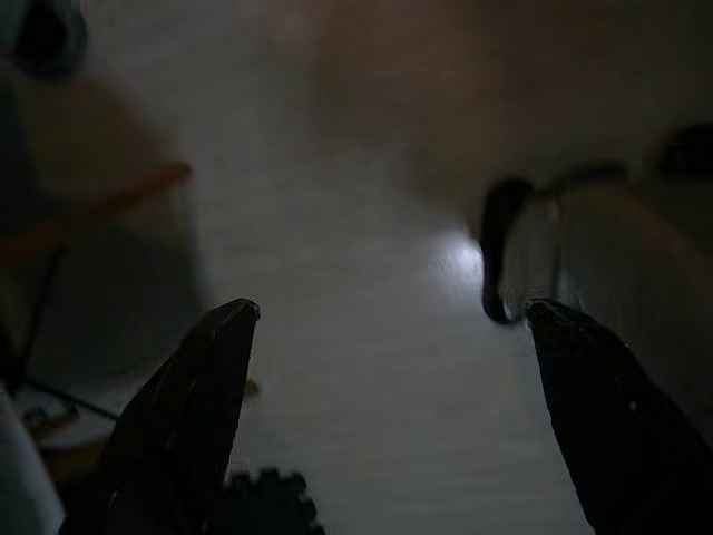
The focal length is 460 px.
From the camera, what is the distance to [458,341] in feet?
2.155

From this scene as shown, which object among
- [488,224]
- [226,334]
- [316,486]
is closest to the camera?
[226,334]

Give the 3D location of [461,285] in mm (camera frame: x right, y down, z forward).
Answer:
(140, 29, 634)

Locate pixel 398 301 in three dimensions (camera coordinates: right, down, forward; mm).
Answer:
(54, 54, 670)

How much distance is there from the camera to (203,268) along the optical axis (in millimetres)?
730

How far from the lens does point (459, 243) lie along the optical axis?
2.040ft

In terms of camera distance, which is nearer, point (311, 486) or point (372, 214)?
point (372, 214)

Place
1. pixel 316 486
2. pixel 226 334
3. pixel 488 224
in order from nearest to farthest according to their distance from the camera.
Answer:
pixel 226 334 → pixel 488 224 → pixel 316 486

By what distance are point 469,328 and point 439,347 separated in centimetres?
5.7

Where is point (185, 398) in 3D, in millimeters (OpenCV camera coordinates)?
(-28, 21, 71)

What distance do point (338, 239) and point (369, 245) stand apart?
4.7cm

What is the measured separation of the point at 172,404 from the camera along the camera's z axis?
0.070 metres

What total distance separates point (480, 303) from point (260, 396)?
0.401m

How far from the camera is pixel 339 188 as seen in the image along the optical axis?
0.642 m

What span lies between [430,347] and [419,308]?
0.208 feet

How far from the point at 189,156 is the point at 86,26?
0.754 feet

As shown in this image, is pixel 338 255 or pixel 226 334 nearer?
pixel 226 334

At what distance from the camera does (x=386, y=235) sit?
646mm

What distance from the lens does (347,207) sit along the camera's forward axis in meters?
0.647

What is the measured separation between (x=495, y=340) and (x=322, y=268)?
0.888 feet

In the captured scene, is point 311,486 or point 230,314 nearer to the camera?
point 230,314

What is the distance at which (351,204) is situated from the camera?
64.4cm

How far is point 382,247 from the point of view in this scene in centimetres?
65.1
